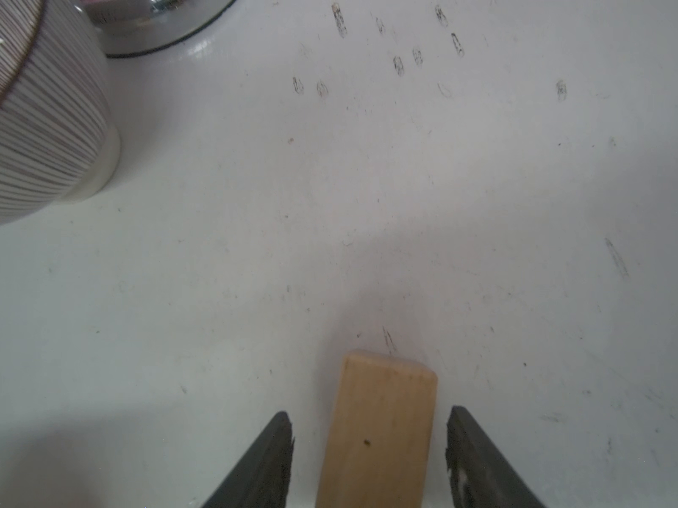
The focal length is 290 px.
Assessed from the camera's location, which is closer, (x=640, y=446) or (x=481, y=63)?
(x=640, y=446)

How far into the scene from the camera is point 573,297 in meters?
0.10

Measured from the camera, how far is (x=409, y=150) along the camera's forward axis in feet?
0.43

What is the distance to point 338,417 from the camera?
8.2cm

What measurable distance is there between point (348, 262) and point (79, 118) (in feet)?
0.35

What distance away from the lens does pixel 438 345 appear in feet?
0.36

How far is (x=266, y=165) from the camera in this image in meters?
0.14

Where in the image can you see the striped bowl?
(3,115)

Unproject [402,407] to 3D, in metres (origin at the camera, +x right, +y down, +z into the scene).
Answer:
(0.019, 0.042, 0.080)

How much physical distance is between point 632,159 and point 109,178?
0.24 m

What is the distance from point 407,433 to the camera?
0.08 metres

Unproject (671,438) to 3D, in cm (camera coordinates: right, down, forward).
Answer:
(12.0, 6.2, 8.8)

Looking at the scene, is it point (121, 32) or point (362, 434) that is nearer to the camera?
point (362, 434)

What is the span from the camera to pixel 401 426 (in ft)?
0.26

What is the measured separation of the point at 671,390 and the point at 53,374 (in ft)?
0.82

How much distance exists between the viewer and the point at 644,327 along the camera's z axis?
98 mm

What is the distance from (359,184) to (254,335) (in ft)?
0.26

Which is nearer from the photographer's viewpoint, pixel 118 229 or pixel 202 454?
pixel 202 454

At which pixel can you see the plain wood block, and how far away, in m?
(379, 434), 0.079 m
